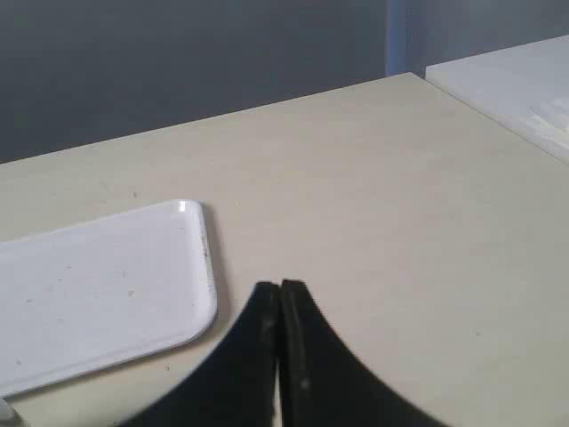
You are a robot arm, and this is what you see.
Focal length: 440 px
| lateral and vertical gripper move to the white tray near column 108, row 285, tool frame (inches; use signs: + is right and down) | (-6.0, 5.4) |
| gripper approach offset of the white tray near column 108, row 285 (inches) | 9.3 |
